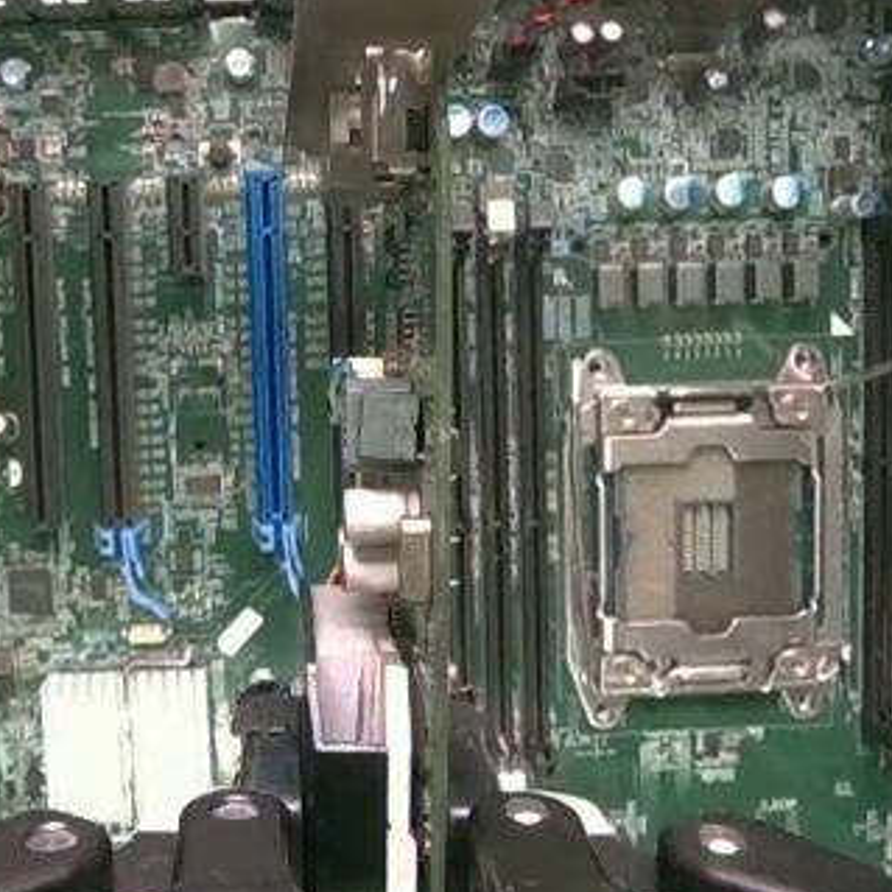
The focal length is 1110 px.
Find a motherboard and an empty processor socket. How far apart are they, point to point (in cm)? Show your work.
Motherboard: pixel (160, 311), depth: about 29.0 cm
Empty processor socket: pixel (703, 535), depth: about 29.5 cm
Offset in the image plane: about 15.7 cm
Depth offset = 29.5 - 29.0 = 0.5 cm
Distance = sqrt(offset in the image plane^2 + depth offset^2) = sqrt(15.7^2 + 0.5^2) = 15.7 cm
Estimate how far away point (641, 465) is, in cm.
29.3
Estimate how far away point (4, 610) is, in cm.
29.4
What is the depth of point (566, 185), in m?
0.290
